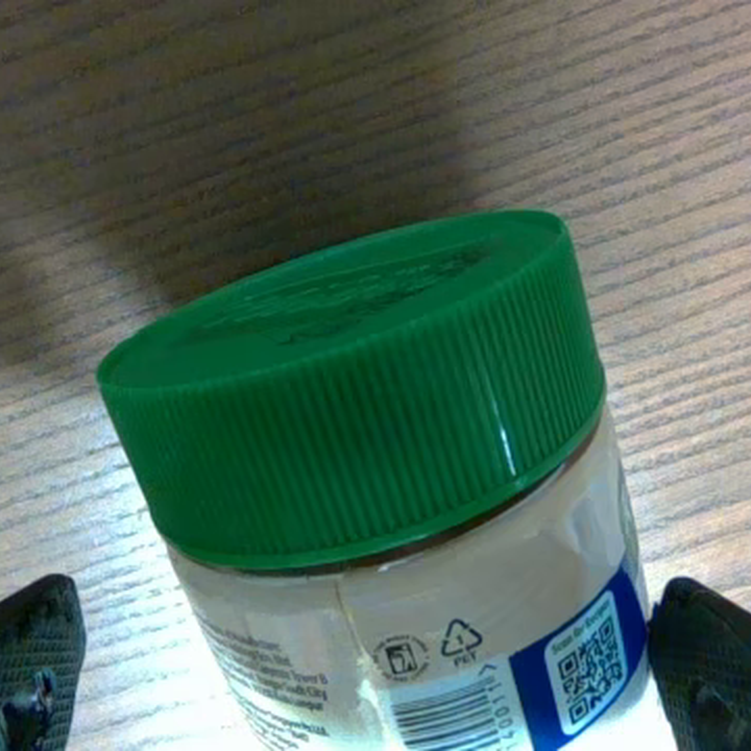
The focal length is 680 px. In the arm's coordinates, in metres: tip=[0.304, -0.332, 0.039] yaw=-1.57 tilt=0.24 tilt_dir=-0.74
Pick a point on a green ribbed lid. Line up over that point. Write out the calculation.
Green ribbed lid: at (357, 386)
Where the gripper would land: (355, 616)
Offset right in the picture: about -0.002 m
Offset up in the picture: about 0.039 m
Picture right, in the arm's axes = (cos(yaw), sin(yaw)) = (cos(-1.57), sin(-1.57)) = (0.001, -1.000)
Picture up, in the arm's axes = (-sin(yaw), cos(yaw)) = (1.000, 0.001)
Move = offset right * picture right + offset up * picture up = -0.002 * (0.001, -1.000) + 0.039 * (1.000, 0.001) = (0.039, 0.002) m
New position = tip + move = (0.304, -0.332) + (0.039, 0.002) = (0.343, -0.330) m
Length of the move = sqrt(0.039^2 + 0.002^2) = 0.039 m
Lined up before moving (within 0.02 m)? 0.039 >= 0.02, so no
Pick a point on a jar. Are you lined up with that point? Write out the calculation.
Jar: at (378, 524)
Where the gripper would land: (355, 616)
Offset right in the picture: about 0.000 m
Offset up in the picture: about 0.025 m
Picture right, in the arm's axes = (cos(yaw), sin(yaw)) = (cos(-1.57), sin(-1.57)) = (0.001, -1.000)
Picture up, in the arm's axes = (-sin(yaw), cos(yaw)) = (1.000, 0.001)
Move = offset right * picture right + offset up * picture up = 0.000 * (0.001, -1.000) + 0.025 * (1.000, 0.001) = (0.025, 0.000) m
New position = tip + move = (0.304, -0.332) + (0.025, 0.000) = (0.329, -0.332) m
Length of the move = sqrt(0.025^2 + 0.000^2) = 0.025 m
Lined up (within 0.02 m)? 0.025 >= 0.02, so no
